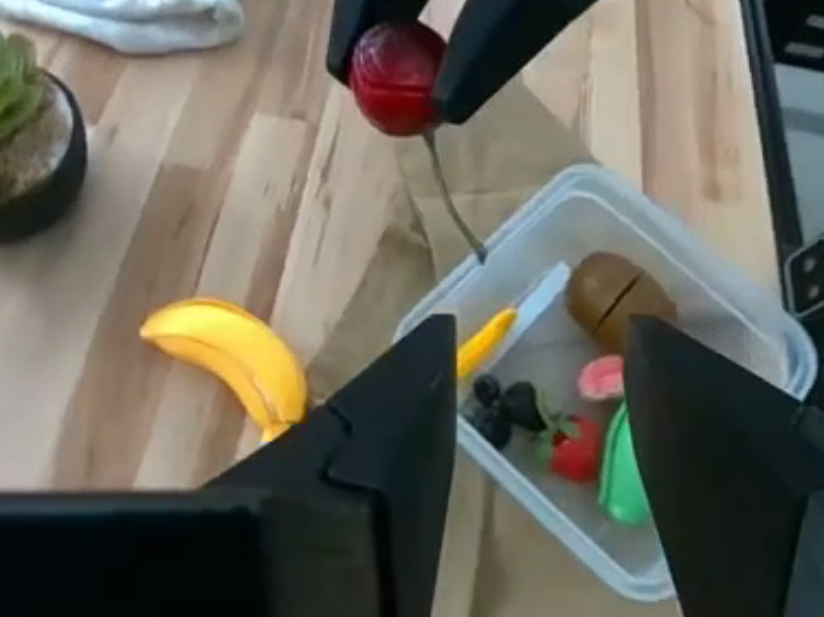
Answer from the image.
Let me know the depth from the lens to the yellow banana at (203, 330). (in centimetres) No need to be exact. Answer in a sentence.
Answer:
The camera sees the yellow banana at (203, 330) at a depth of 36 cm.
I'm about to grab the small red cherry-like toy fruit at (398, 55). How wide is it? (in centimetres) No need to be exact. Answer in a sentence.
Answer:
The width across the small red cherry-like toy fruit at (398, 55) works out to 2 cm.
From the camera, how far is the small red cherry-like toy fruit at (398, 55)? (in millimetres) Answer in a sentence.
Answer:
The distance between the lens and the small red cherry-like toy fruit at (398, 55) is 144 mm.
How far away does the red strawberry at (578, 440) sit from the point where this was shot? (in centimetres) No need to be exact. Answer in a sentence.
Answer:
The range from the camera to the red strawberry at (578, 440) is 37 cm.
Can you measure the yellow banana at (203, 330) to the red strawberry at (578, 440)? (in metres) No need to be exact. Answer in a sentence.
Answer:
The distance separating the yellow banana at (203, 330) and the red strawberry at (578, 440) is roughly 0.20 m.
